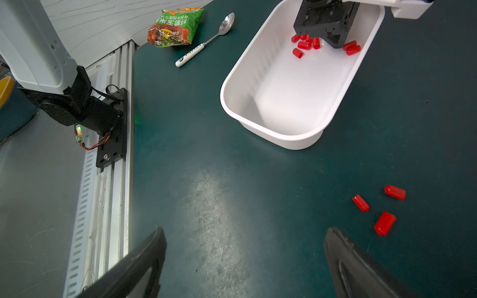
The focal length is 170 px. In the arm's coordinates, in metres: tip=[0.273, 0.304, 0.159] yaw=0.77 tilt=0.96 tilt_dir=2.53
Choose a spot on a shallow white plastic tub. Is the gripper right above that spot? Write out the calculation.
Shallow white plastic tub: pixel (282, 93)
Where the gripper would land: (271, 238)
Error right in the image ≈ 0.035 m
Error up in the image ≈ 0.223 m
Image right, in the arm's axes = (cos(yaw), sin(yaw)) = (cos(0.77), sin(0.77)) = (0.718, 0.696)
Image up, in the arm's axes = (-sin(yaw), cos(yaw)) = (-0.696, 0.718)
Move = error right * image right + error up * image up = 0.035 * (0.718, 0.696) + 0.223 * (-0.696, 0.718) = (-0.130, 0.184) m
Target = tip + move = (0.273, 0.304) + (-0.130, 0.184) = (0.143, 0.488) m
Length of the move = sqrt((-0.130)^2 + 0.184^2) = 0.225 m
Lined up (within 0.02 m)? 0.225 >= 0.02, so no
